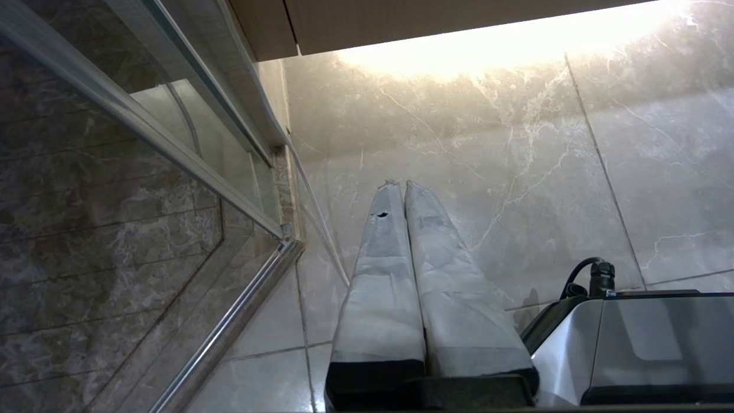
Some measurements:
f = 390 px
whats closer to the camera the point at (460, 200) or the point at (103, 98)
Return JSON. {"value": "point at (103, 98)"}
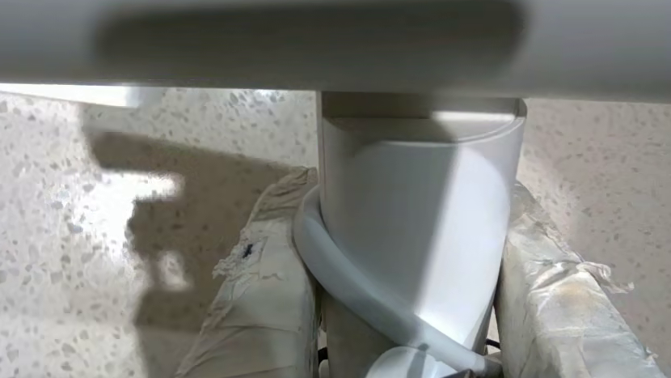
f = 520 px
whats closer to the camera the point at (276, 124) or the point at (591, 231)
Return JSON. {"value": "point at (276, 124)"}
